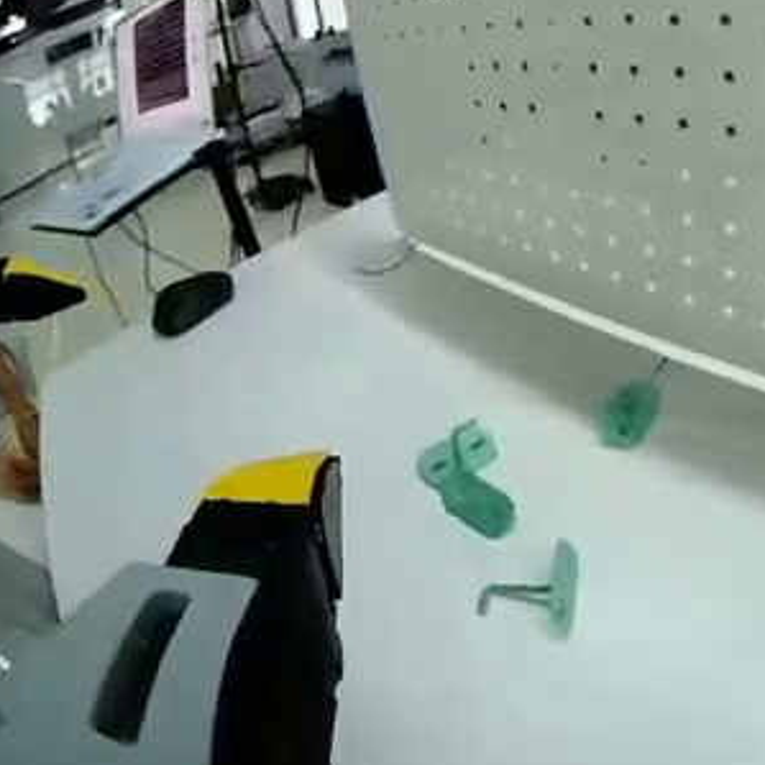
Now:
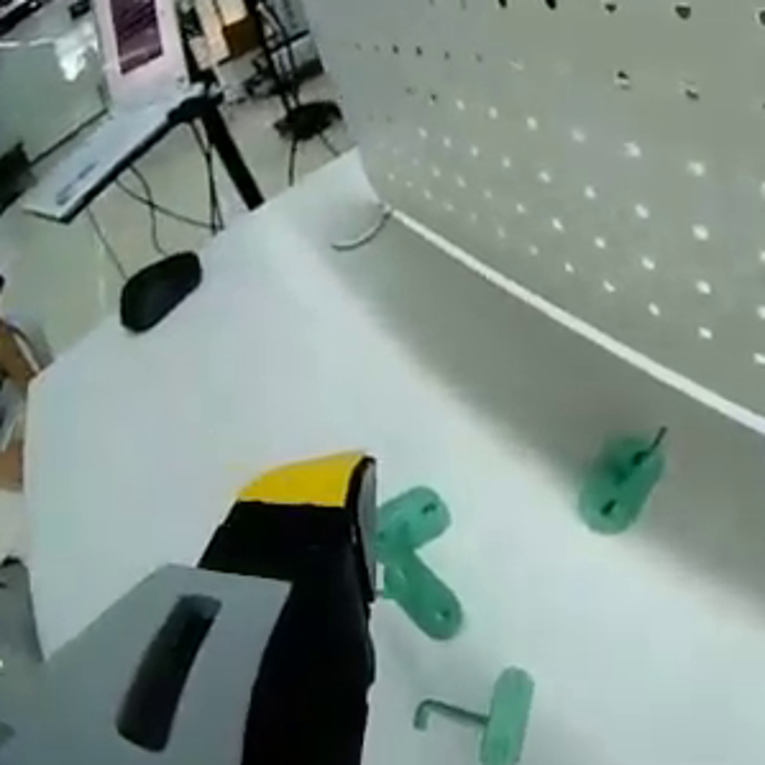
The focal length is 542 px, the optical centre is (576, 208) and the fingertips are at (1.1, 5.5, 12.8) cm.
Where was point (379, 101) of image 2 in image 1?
[427, 145]
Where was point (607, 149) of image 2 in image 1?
[627, 170]
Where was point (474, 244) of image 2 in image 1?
[498, 261]
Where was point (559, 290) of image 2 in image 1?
[573, 288]
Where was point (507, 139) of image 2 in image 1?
[545, 169]
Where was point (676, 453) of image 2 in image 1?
[674, 394]
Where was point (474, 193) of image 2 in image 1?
[507, 215]
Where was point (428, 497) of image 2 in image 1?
[476, 435]
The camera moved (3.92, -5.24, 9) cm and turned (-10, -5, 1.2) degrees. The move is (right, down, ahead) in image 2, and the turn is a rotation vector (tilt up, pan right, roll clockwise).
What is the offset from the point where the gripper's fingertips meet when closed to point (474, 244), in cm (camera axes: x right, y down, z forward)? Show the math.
Match in image 1: (498, 261)
Lens distortion: small
Corrected for the turn = (498, 261) rotated by (10, 5, -1.2) degrees = (546, 167)
Parallax in y = 167 - 244 = -77 px
Pixels from centre = 167 - 208 = -41 px
Depth = (focal length × move down - pixels from centre × move ahead) / parallax = (542 × (-5.24) - (-41) × 9) / (-77) = (-2840.08 - (-369)) / (-77) = -2471.08 / (-77) = 32.1 cm
Right of the camera = (x - centre x) × depth / focal length = (474 - 576) × 32.1 / 542 = -6.0 cm
Down from the camera = (y - centre y) × depth / focal length = (244 - 208) × 32.1 / 542 = 2.1 cm
Offset = (right, down, depth) - fingertips = (-6.0, 2.1, 32.1) - (1.1, 5.5, 12.8) = (-7.1, -3.4, 19.3) cm
Between the fingers? no
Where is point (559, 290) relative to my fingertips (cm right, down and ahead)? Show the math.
Match in image 1: (573, 288)
Lens distortion: small
Corrected for the turn = (573, 288) rotated by (10, 5, -1.2) degrees = (621, 192)
Parallax in y = 192 - 290 = -98 px
Pixels from centre = 192 - 208 = -16 px
Depth = (focal length × move down - pixels from centre × move ahead) / parallax = (542 × (-5.24) - (-16) × 9) / (-98) = (-2840.08 - (-144)) / (-98) = -2696.08 / (-98) = 27.5 cm
Right of the camera = (x - centre x) × depth / focal length = (559 - 576) × 27.5 / 542 = -0.9 cm
Down from the camera = (y - centre y) × depth / focal length = (290 - 208) × 27.5 / 542 = 4.2 cm
Offset = (right, down, depth) - fingertips = (-0.9, 4.2, 27.5) - (1.1, 5.5, 12.8) = (-2.0, -1.3, 14.7) cm
Between the fingers? no
